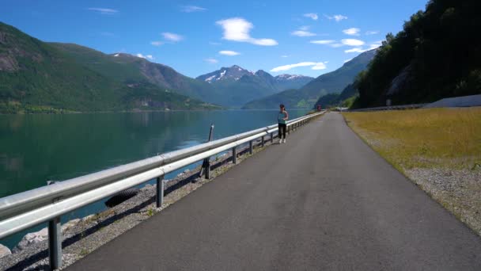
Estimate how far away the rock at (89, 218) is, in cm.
598.4
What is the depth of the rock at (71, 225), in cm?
730.1
